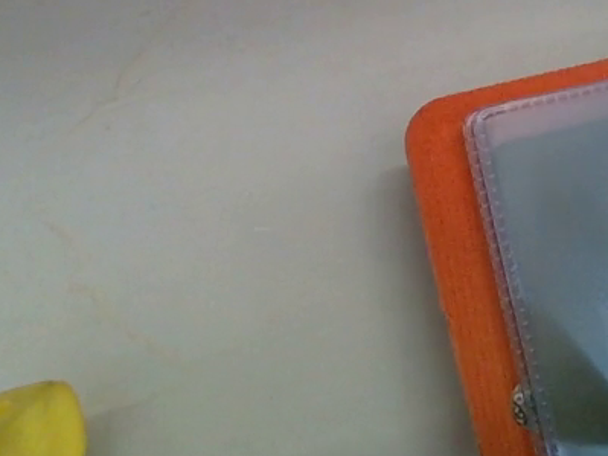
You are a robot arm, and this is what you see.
Please verify whether the lens is less than 24 cm from the spot at pixel 203,31. Reply YES or NO. YES
What's the distance from my viewpoint to the spot at pixel 43,202? Report lengths in cm. No need to be exact. Digits only. 11
From this vantage point, how far off is the spot at pixel 381,153? Report lengths in cm. No need to be exact. Digits only. 11
The spot at pixel 208,202 — depth? Report lengths in cm. No need to be exact. Digits only. 11
